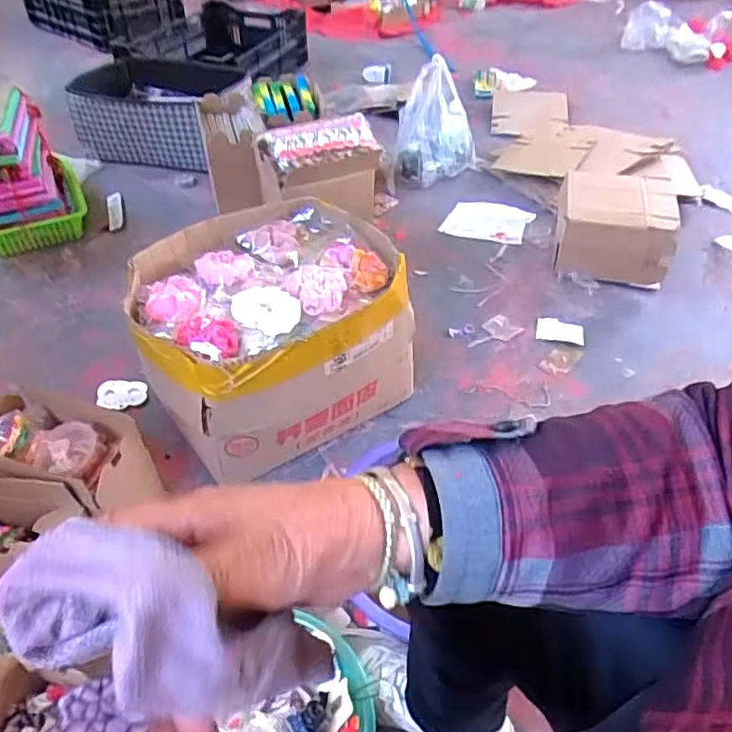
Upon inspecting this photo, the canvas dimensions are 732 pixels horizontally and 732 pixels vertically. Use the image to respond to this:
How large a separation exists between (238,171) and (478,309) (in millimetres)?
744

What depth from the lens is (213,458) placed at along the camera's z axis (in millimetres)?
892

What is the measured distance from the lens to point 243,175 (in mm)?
1573

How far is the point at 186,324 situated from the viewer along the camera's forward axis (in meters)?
0.812

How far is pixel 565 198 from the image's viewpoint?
132.8 cm

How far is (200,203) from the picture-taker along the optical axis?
1.656 m

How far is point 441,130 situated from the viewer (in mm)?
1671

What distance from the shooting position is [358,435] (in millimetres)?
1018

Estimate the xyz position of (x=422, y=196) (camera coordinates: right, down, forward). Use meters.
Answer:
(0.154, -0.462, 1.646)

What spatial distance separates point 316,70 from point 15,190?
145.0cm

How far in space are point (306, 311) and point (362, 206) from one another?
0.757 m

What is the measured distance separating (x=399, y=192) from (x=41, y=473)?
1.193m

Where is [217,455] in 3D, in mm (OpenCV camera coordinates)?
(-215, 130, 879)

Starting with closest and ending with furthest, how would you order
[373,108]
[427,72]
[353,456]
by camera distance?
[353,456], [427,72], [373,108]

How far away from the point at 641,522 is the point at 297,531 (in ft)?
0.543

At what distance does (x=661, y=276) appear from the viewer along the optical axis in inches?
50.85

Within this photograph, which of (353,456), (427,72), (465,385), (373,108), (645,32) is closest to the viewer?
(353,456)

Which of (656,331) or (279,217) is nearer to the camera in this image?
(279,217)

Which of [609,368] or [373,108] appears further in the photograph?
[373,108]

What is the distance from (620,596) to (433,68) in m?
1.630

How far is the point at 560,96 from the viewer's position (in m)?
2.216

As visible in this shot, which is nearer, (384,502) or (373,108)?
(384,502)

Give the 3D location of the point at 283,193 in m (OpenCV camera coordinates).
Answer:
(-0.183, -0.382, 1.342)
